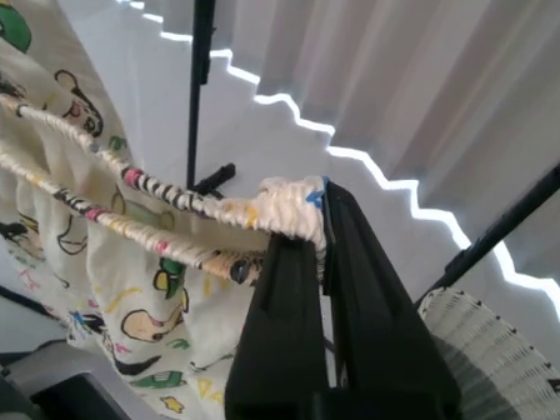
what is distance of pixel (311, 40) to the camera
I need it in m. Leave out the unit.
1.57
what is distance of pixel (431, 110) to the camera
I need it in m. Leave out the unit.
1.40
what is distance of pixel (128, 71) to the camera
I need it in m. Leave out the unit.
1.61
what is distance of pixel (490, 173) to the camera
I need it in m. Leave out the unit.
1.37
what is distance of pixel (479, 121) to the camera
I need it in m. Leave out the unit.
1.28
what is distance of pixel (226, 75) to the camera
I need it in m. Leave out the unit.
1.72
